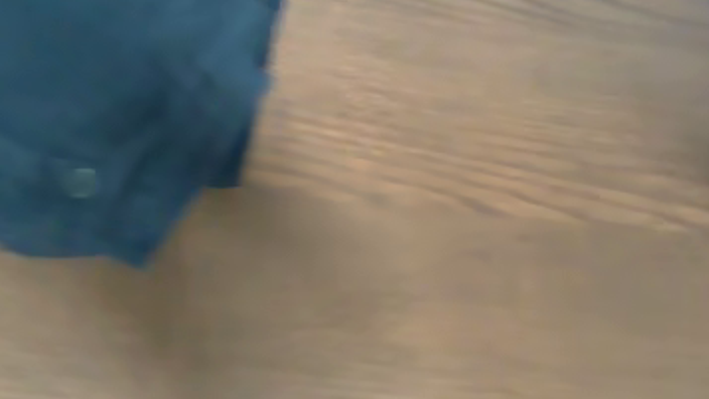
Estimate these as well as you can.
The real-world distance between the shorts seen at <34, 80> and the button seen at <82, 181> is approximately 75mm.
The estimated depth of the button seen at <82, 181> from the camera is 372mm.
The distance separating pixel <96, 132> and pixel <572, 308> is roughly 368mm.
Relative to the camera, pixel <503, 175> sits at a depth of 543mm.
